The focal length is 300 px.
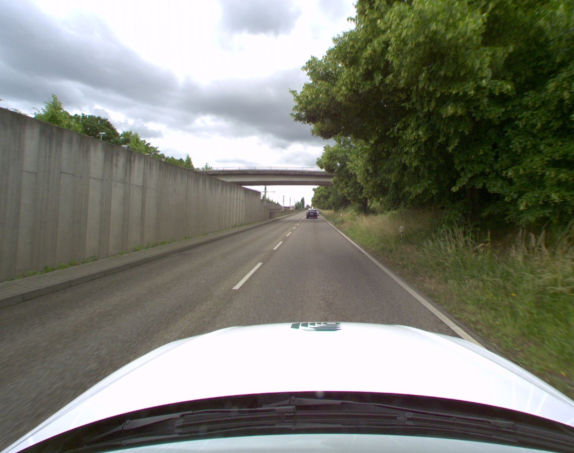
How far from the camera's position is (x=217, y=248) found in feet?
41.5

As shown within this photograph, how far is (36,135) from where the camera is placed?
691 centimetres

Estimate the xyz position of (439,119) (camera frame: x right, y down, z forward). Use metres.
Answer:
(3.02, -2.09, 5.60)

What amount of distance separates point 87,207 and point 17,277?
238cm

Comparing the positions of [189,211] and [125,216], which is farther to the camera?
[189,211]

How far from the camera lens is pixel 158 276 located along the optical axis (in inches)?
298

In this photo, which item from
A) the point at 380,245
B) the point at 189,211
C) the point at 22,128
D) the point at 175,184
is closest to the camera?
the point at 22,128

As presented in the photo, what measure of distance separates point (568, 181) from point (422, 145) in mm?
2618

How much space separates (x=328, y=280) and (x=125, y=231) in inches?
282

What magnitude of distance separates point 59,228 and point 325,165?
17128 millimetres

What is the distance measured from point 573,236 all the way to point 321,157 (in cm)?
1835

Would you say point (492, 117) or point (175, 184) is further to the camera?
point (175, 184)

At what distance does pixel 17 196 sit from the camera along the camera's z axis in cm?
661

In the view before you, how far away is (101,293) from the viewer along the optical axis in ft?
20.1

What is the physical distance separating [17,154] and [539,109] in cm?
1001

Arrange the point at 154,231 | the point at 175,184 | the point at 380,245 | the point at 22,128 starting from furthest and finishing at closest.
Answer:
1. the point at 175,184
2. the point at 154,231
3. the point at 380,245
4. the point at 22,128

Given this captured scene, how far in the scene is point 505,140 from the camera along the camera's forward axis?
5.60m

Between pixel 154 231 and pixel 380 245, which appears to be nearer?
pixel 380 245

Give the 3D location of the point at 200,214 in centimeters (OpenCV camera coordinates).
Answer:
(-455, -65, 1664)

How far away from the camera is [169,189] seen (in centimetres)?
1300

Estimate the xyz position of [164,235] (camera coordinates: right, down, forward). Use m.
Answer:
(-4.90, 0.34, 12.79)

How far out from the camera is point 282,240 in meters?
15.4

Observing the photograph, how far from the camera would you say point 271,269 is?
26.2 feet
